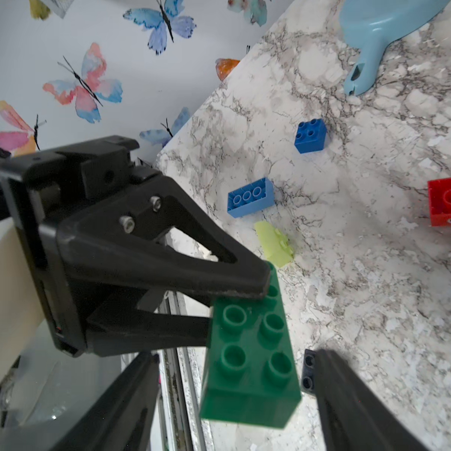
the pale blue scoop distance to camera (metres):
0.307
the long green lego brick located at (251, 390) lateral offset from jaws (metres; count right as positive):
0.006
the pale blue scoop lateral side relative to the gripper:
right
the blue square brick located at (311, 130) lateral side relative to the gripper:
right
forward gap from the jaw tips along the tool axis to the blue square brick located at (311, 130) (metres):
0.265
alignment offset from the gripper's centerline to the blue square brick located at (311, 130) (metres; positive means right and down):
0.098, -0.045
